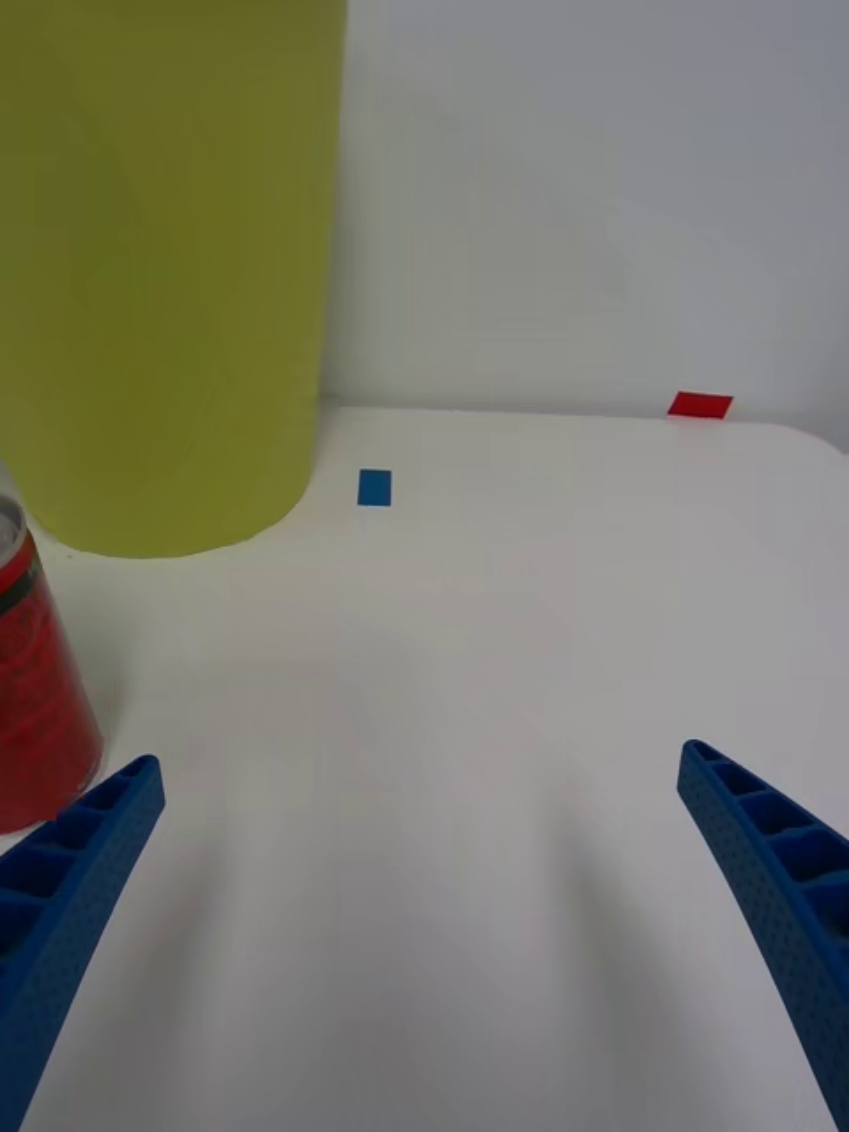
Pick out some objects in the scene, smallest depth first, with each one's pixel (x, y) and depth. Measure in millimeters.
- yellow-green bin: [168, 167]; 229 mm
- blue square sticker: [375, 487]; 403 mm
- red tape piece: [687, 404]; 505 mm

